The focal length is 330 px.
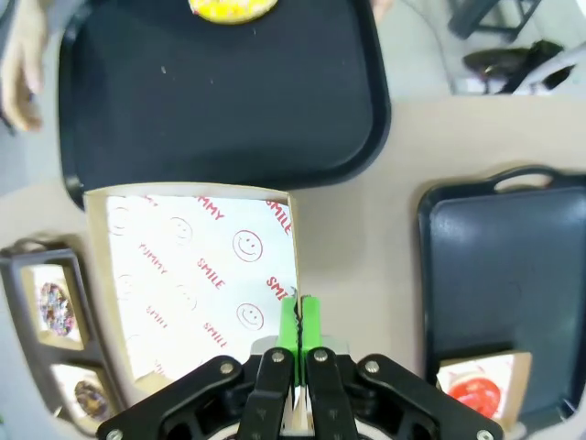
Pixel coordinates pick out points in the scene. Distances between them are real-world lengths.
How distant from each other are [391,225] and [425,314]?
116 mm

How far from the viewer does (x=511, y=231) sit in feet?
1.136

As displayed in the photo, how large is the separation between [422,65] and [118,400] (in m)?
1.375

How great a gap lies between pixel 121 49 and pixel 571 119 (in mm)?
556

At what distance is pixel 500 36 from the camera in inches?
39.49

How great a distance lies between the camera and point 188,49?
0.266 meters

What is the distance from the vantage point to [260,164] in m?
0.268

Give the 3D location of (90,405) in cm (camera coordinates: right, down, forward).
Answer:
(-37.4, 32.7, 46.6)

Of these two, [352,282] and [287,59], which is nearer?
[287,59]

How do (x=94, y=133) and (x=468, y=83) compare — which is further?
(x=468, y=83)

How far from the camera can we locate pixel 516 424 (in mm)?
372

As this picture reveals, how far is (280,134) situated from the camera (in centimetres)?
26.3

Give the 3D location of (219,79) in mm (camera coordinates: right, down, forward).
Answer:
(-65, -129, 266)

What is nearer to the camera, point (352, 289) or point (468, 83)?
point (352, 289)

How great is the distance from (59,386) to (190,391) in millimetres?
637

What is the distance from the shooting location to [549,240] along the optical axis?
0.337 meters

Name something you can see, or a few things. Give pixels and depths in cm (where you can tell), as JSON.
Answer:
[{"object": "yellow donut", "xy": [233, 8]}, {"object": "pinched box", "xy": [193, 276], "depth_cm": 16.4}]

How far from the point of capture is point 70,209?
0.453 meters
